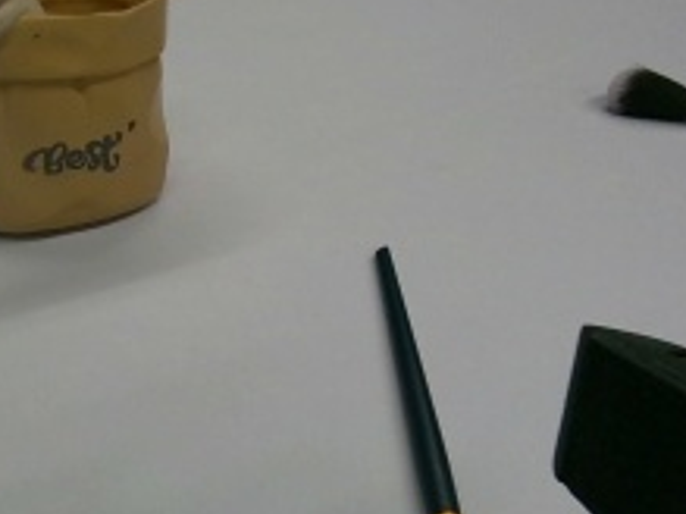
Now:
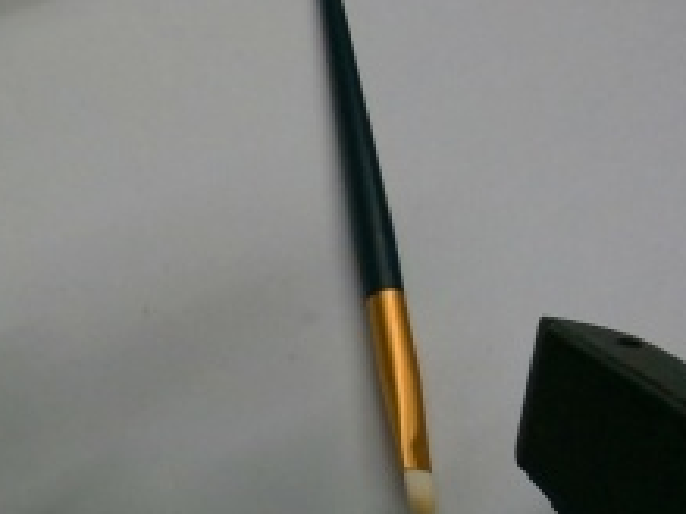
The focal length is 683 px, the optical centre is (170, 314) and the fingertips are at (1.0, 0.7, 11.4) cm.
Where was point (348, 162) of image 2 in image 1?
[408, 408]
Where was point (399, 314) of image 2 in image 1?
out of view
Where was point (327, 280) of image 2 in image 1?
[395, 507]
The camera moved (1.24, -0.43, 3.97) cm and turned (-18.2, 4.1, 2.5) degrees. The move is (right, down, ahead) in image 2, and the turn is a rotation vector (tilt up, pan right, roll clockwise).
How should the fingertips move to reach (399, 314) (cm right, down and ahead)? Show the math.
Same point in image 1: out of view, so can't triangulate
Depth by eye ≈ 13.4 cm
Right of the camera = (x - centre x) * depth / focal length = (399 - 170) * 13.4 / 683 = 4.5 cm
Down from the camera = (y - centre y) * depth / focal length = (314 - 314) * 13.4 / 683 = 0.0 cm
Offset = (right, down, depth) - fingertips = (4.5, 0.0, 13.4) - (1.0, 0.7, 11.4) = (3.5, -0.7, 2.0) cm
If I closed now, would that point be between the fingertips? no
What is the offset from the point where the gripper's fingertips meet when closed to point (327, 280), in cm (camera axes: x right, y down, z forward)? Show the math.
Same point in image 1: (395, 507)
Lens distortion: small, but the parallax is too slight for a reliable depth
Depth by eye ≈ 14.3 cm
Right of the camera = (x - centre x) * depth / focal length = (327 - 170) * 14.3 / 683 = 3.3 cm
Down from the camera = (y - centre y) * depth / focal length = (280 - 314) * 14.3 / 683 = -0.7 cm
Offset = (right, down, depth) - fingertips = (3.3, -0.7, 14.3) - (1.0, 0.7, 11.4) = (2.3, -1.4, 2.9) cm
If I closed now, would that point be between the fingertips? no
